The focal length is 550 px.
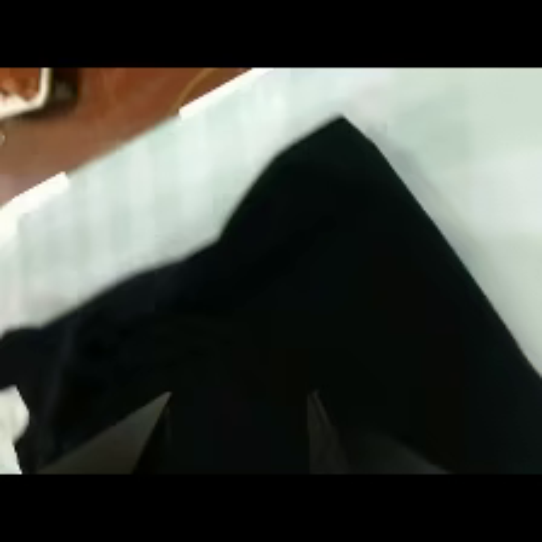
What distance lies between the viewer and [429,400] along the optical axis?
0.935ft

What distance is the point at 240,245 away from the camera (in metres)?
0.360

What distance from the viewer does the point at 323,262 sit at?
0.332 m

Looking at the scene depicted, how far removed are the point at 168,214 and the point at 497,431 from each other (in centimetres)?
28.7

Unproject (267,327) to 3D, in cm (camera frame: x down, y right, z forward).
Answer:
(1.7, 2.0, 34.8)

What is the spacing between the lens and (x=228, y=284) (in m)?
0.367

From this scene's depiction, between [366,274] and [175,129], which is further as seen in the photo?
[175,129]

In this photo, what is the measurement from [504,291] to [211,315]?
0.593 feet

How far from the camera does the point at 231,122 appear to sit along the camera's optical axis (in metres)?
0.396

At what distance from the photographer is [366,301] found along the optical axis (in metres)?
0.312

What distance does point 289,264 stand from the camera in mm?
346

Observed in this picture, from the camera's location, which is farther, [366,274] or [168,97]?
[168,97]

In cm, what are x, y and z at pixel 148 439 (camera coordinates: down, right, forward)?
(3.9, -2.5, 15.7)

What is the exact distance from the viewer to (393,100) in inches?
11.92

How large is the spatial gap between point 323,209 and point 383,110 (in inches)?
2.51

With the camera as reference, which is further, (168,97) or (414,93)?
(168,97)

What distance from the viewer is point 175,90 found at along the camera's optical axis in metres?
0.441

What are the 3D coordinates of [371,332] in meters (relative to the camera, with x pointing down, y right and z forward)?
(0.018, 0.076, 0.308)

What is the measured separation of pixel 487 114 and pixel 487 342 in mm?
110

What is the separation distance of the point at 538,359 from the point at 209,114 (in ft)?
0.910

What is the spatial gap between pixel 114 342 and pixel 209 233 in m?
0.109
